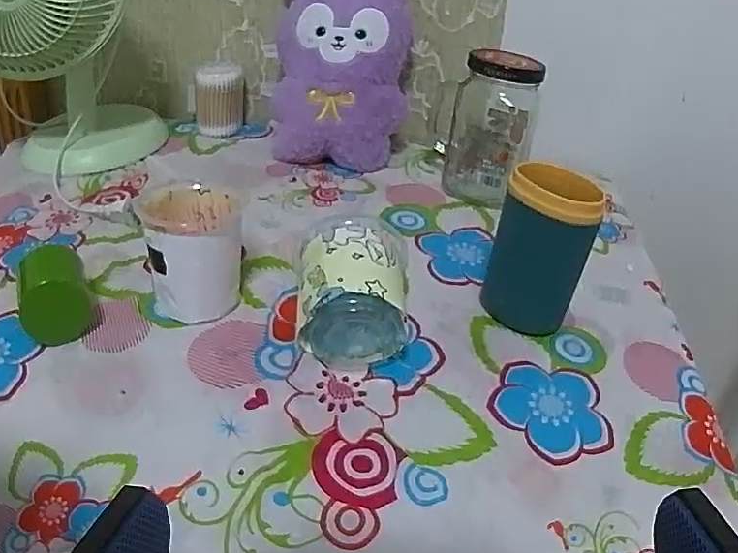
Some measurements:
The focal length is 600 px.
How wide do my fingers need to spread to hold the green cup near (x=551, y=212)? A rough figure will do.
0.06 m
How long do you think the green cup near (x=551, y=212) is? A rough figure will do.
0.12 m
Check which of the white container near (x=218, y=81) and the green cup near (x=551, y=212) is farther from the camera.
The white container
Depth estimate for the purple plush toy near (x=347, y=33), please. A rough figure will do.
0.53 m
